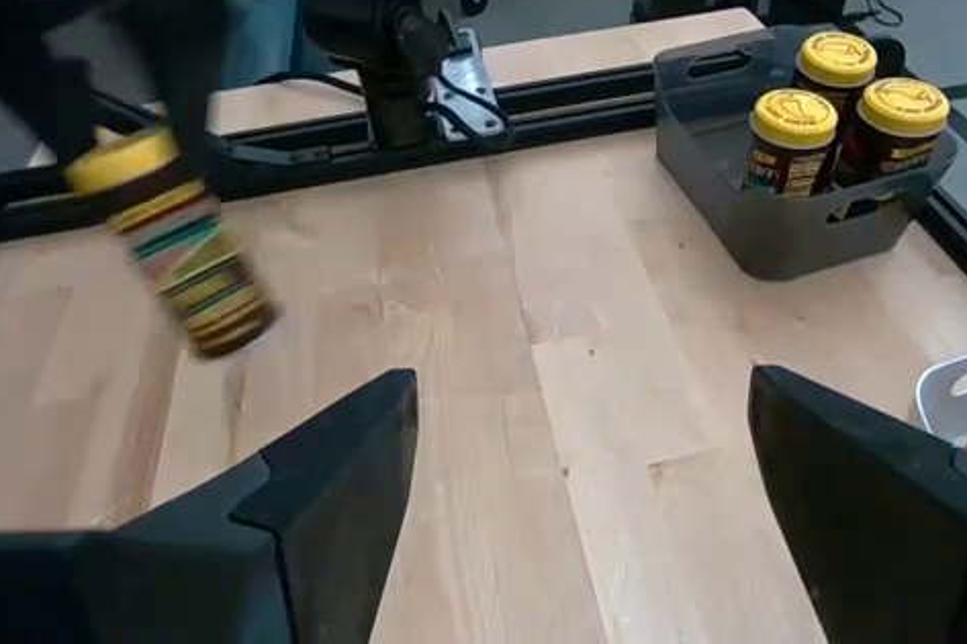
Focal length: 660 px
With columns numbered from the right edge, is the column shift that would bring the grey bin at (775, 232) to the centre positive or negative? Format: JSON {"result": "positive"}
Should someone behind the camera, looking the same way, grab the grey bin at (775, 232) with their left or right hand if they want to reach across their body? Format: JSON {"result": "left"}
